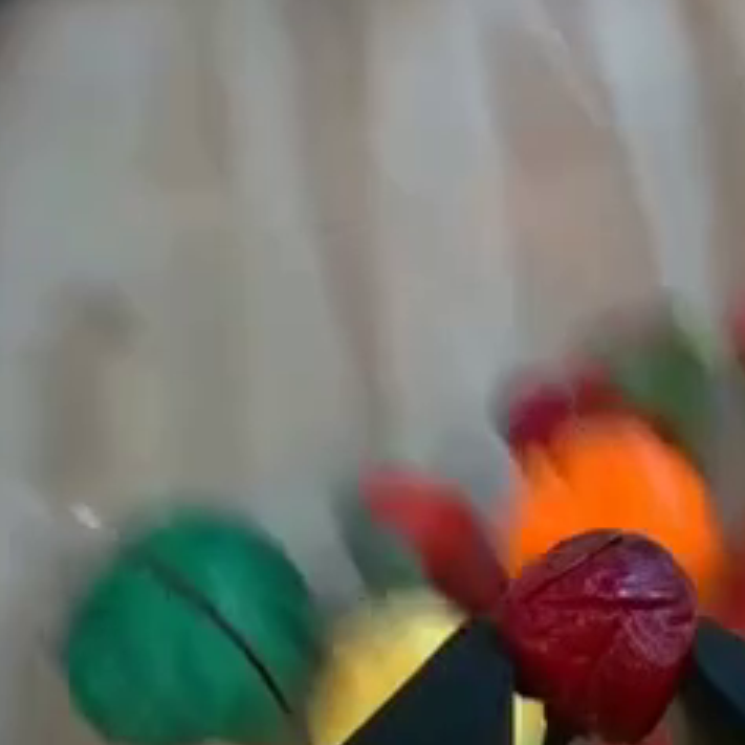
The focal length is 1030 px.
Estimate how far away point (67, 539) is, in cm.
31.7
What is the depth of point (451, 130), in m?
0.355
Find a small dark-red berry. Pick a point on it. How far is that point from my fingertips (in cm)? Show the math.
Where the fingertips would meet: pixel (615, 659), depth ≈ 10.9 cm
Small dark-red berry: pixel (598, 630), depth ≈ 9.8 cm
Ahead = object depth - fingertip depth = 9.8 - 10.9 = -1.1 cm
Right of the fingertips ≈ -0.3 cm
Down from the fingertips ≈ -0.5 cm
Distance = √(ahead² + right² + down²) = √((-1.1)² + (-0.3)² + (-0.5)²) = 1.2 cm
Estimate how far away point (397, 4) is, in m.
0.390
